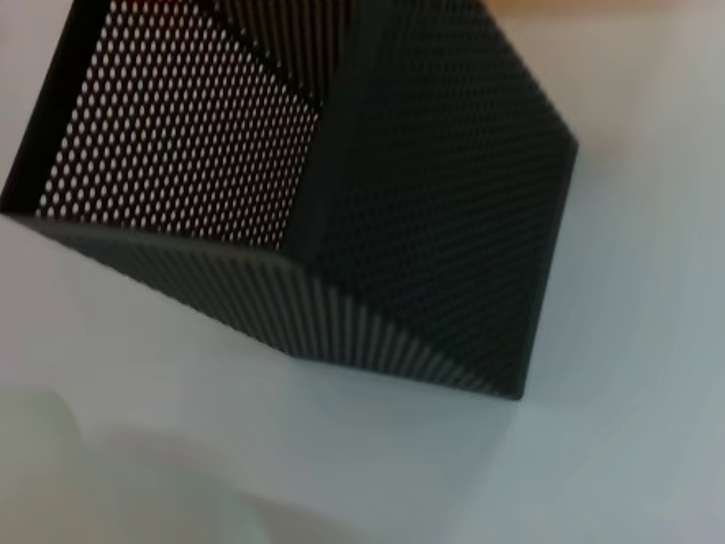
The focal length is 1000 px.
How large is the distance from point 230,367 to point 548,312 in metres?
0.095

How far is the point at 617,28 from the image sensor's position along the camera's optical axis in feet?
0.884

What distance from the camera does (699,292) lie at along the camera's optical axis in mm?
236

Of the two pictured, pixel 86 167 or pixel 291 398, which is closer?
pixel 86 167

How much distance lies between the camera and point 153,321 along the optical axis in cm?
31.0

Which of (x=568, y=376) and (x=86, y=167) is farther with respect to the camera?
(x=568, y=376)

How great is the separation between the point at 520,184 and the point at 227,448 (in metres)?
0.114

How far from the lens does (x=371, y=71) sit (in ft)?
0.559

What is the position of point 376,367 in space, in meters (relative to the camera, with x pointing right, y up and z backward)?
(0.004, -0.025, -0.256)

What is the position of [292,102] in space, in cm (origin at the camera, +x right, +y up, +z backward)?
(-1.9, 4.6, -26.9)

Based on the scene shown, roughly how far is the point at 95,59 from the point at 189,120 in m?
0.031

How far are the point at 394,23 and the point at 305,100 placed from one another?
100mm

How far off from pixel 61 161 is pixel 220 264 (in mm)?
50

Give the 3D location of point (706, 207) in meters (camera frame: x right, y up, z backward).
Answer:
(0.082, 0.016, -0.242)

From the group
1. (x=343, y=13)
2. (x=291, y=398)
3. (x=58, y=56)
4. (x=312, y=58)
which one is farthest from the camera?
(x=291, y=398)

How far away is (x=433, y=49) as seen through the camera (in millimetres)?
188

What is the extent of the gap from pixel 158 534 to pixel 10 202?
122mm

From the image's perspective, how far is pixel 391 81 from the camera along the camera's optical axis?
0.578 feet

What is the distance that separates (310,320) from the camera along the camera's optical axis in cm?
20.8

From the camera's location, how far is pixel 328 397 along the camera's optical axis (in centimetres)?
27.2

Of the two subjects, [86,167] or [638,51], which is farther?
[638,51]

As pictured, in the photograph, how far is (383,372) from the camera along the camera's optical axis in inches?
10.19

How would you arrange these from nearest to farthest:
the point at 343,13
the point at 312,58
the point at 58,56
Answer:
the point at 58,56 < the point at 343,13 < the point at 312,58
